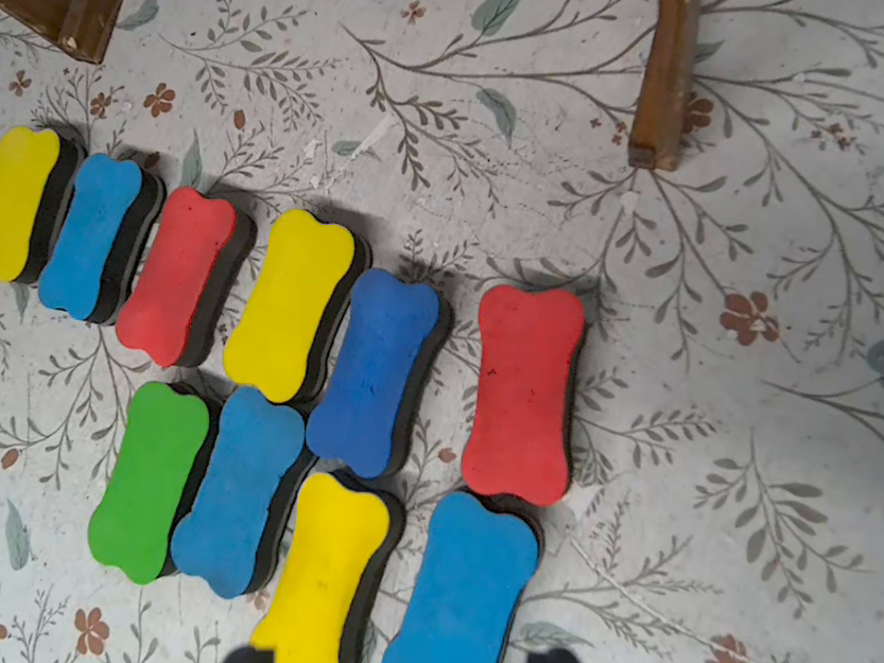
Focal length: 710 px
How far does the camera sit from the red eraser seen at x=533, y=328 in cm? 25.9 cm
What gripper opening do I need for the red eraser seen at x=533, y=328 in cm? 3.3 cm
